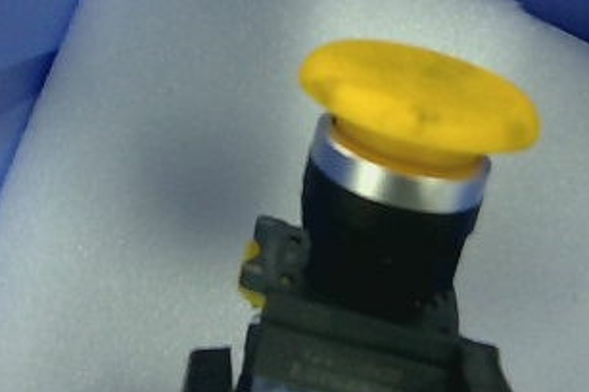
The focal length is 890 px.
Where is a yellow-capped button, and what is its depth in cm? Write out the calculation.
Location: (415, 110)
Edges: (300, 77), (531, 143)
Apparent size = √((531 − 300)² + (143 − 77)²) = 240 px
Physical size ≈ 4.0 cm
Depth = focal length × physical size ÷ apparent size = 890 × 4.0 ÷ 240 = 14.8 cm
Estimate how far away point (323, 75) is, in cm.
14.9
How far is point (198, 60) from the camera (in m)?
0.208
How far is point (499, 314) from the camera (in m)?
0.216
